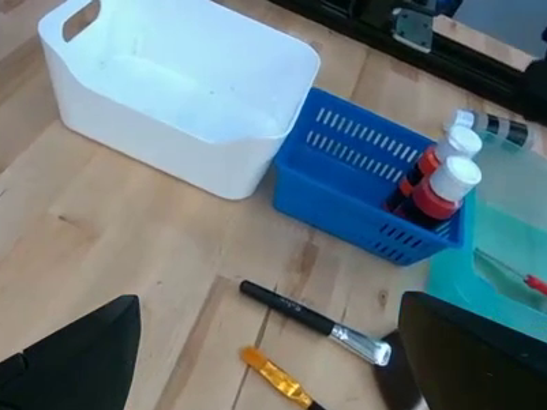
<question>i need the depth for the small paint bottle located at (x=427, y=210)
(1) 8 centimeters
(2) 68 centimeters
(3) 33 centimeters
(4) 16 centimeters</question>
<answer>3</answer>
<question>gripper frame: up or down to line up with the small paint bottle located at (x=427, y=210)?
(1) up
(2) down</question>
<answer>2</answer>
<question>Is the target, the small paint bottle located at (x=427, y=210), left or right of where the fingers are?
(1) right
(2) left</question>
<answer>1</answer>
